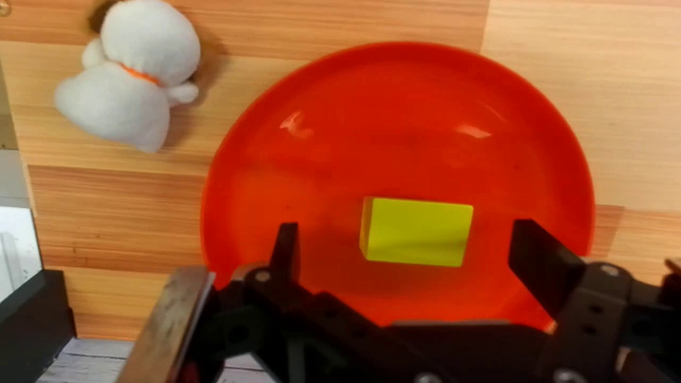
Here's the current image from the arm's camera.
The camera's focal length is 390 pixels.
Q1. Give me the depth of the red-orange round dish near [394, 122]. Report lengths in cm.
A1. It's 19.1 centimetres away.

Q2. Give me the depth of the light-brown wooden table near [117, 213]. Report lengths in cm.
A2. It's 21.8 centimetres away.

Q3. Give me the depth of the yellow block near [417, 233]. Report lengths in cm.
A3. It's 20.0 centimetres away.

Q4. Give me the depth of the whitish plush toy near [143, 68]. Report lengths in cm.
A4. It's 16.6 centimetres away.

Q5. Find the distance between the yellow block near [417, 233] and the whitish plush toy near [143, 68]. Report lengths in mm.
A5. The distance is about 147 millimetres.

